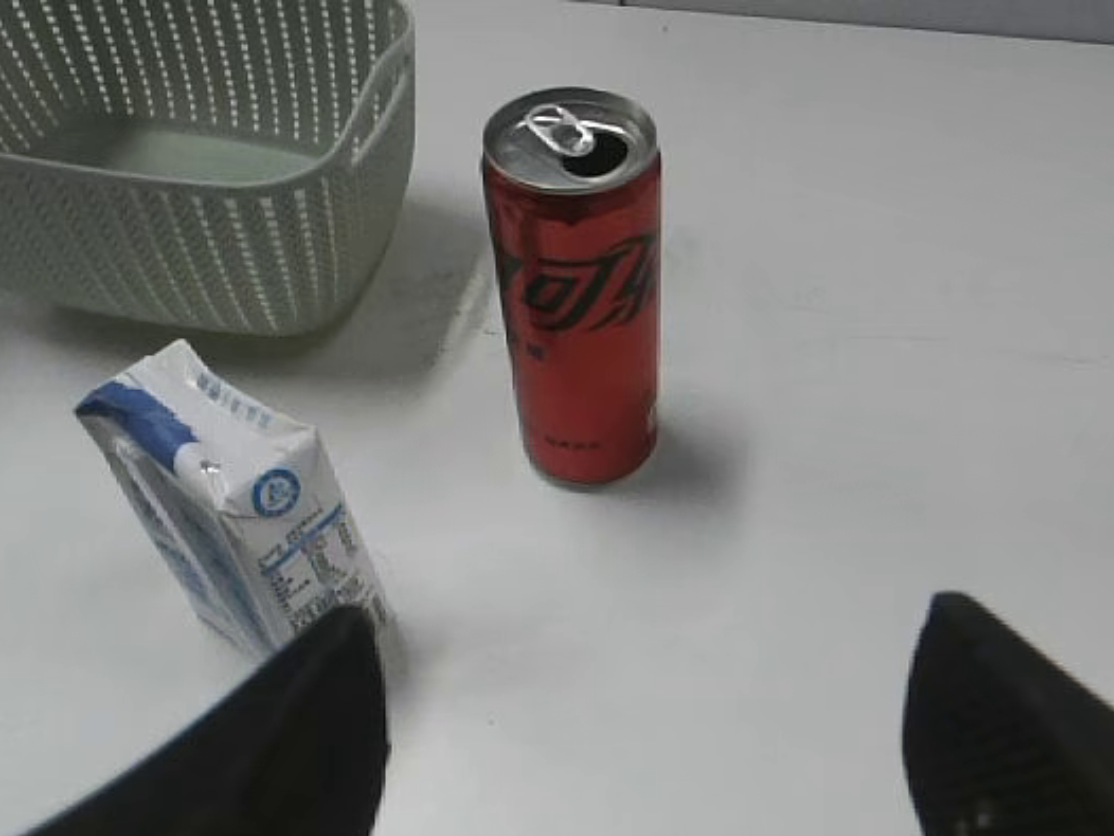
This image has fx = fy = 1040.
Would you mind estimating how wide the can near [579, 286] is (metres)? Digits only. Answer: 0.052
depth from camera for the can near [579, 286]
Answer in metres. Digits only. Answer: 0.319
